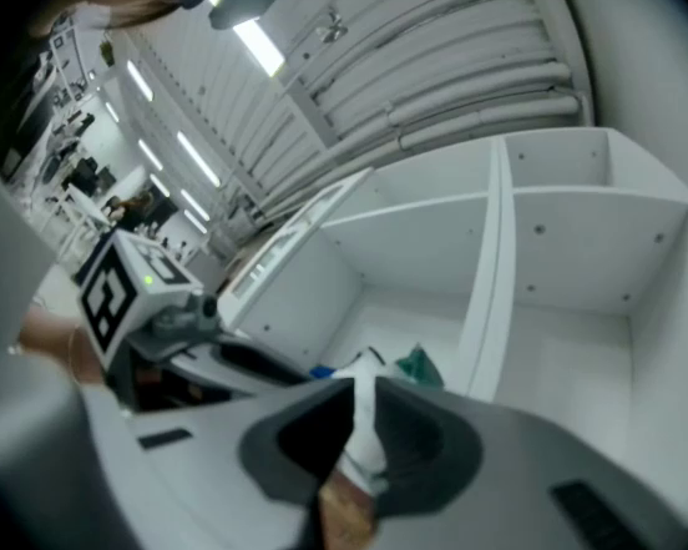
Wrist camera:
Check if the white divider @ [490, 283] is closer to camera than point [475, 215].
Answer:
Yep
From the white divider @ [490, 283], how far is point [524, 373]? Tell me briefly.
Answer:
Approximately 10.1 in.
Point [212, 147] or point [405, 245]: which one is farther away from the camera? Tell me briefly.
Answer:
Point [212, 147] is farther.
